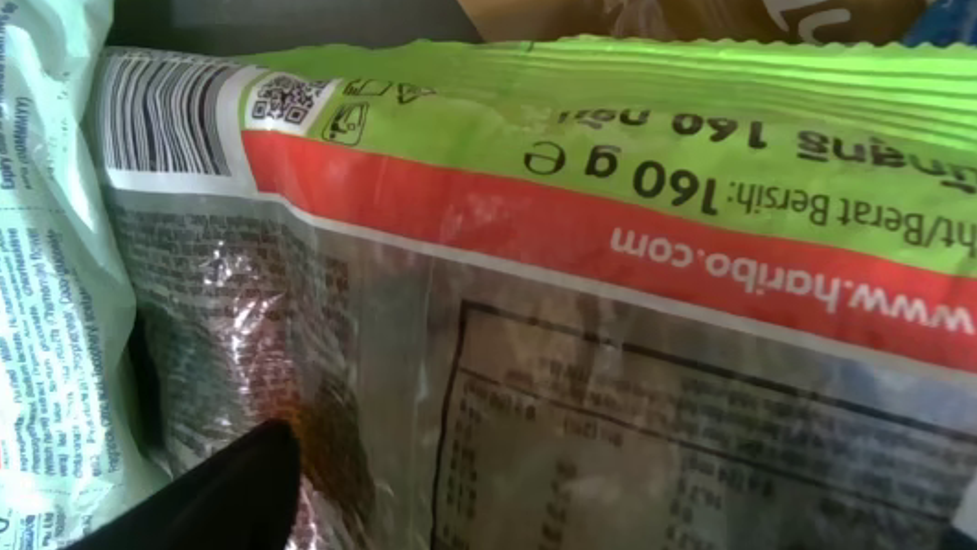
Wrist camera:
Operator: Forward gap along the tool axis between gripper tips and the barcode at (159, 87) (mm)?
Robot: ~18 mm
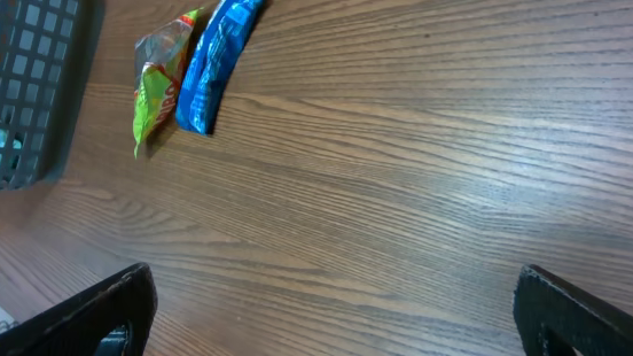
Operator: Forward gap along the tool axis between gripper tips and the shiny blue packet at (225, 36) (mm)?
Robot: ~369 mm
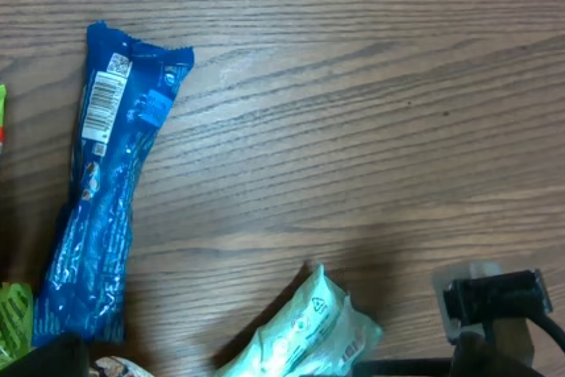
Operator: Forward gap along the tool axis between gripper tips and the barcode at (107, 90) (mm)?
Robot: ~159 mm
